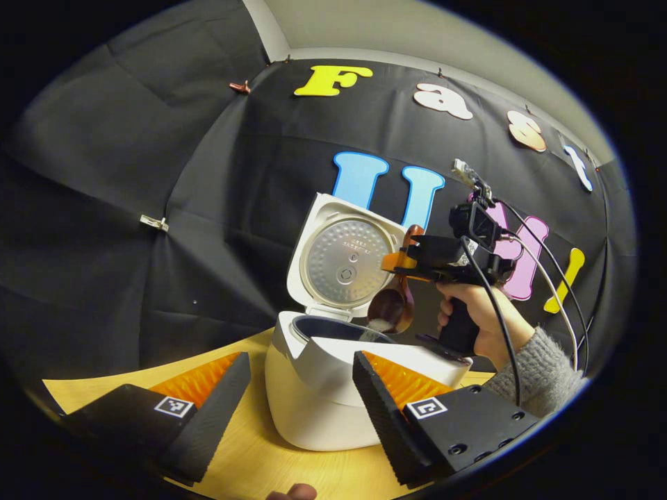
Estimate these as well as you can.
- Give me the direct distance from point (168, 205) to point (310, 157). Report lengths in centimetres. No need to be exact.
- It's about 48 centimetres.
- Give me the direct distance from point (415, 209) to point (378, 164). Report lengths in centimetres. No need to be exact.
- It's about 19 centimetres.
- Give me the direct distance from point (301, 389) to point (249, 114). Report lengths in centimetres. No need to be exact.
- It's about 100 centimetres.
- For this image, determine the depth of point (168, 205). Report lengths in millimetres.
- I'd say 528 millimetres.
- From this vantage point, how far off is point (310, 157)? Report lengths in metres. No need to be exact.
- Somewhere near 0.65 metres.
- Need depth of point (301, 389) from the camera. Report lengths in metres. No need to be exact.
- Estimated at 0.16 metres.
